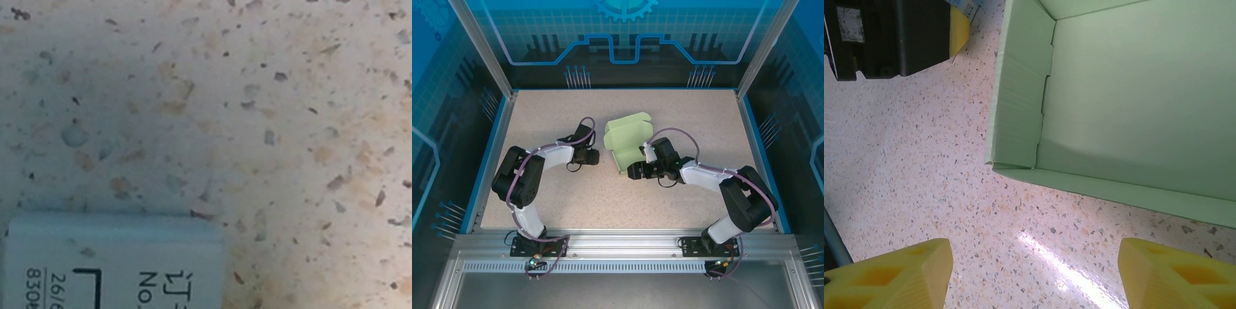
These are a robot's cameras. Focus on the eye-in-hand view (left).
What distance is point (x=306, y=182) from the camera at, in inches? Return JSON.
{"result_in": 4.0}
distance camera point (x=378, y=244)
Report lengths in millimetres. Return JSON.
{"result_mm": 104}
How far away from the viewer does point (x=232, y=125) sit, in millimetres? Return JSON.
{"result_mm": 97}
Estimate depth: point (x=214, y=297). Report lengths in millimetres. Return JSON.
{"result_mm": 83}
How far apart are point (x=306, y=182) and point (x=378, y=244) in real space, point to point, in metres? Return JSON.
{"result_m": 0.017}
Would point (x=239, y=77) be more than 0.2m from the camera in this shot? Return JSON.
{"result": false}
